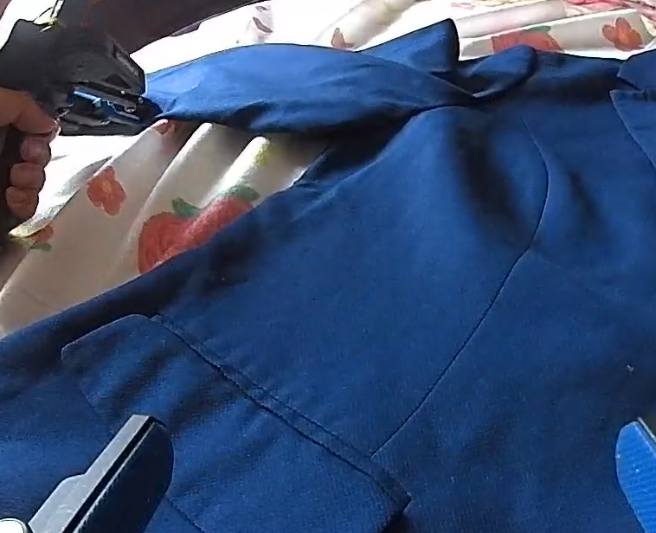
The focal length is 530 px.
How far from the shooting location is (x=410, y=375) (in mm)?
170

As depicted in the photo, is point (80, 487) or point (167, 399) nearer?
point (80, 487)

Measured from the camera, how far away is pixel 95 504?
0.079 metres

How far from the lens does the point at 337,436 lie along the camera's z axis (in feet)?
0.498

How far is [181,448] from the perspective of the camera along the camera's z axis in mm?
151

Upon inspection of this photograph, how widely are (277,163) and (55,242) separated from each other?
133 millimetres

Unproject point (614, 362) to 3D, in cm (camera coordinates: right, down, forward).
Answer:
(9.3, 3.1, 15.4)

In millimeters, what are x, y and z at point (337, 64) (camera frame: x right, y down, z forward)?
(5, -140, 353)

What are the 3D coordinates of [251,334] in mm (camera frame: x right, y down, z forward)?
(-28, 24, 192)

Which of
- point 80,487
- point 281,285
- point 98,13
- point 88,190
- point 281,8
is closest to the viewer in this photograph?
point 80,487

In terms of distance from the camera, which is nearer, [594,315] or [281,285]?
[594,315]

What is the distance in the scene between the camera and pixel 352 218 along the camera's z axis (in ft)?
0.797

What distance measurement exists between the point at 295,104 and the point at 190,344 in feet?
0.606

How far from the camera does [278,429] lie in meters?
0.156

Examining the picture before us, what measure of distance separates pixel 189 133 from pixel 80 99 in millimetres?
82

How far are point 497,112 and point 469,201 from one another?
11.8 cm

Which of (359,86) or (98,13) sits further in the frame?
(98,13)

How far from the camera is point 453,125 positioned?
28.4 centimetres

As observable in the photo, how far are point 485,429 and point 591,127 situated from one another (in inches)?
9.55

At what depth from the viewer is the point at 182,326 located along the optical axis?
0.195 m

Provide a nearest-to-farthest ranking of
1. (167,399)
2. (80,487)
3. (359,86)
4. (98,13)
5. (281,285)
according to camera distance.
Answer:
(80,487) → (167,399) → (281,285) → (359,86) → (98,13)

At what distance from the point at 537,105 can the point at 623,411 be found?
24.5 centimetres

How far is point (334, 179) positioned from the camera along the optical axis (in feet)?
0.929
